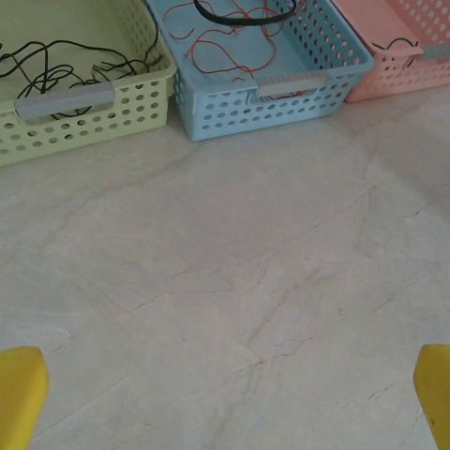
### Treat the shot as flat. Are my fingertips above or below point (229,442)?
The fingertips appear above point (229,442) in the shot.

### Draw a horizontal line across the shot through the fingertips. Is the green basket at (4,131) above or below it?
In the shot, the green basket at (4,131) is above the fingertips.

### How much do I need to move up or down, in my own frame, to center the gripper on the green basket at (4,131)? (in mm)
Offset is 8 millimeters up.

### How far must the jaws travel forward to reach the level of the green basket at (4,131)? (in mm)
249 millimeters forward.

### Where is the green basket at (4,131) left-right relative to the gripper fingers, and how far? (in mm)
It comes to 191 millimeters to the left.

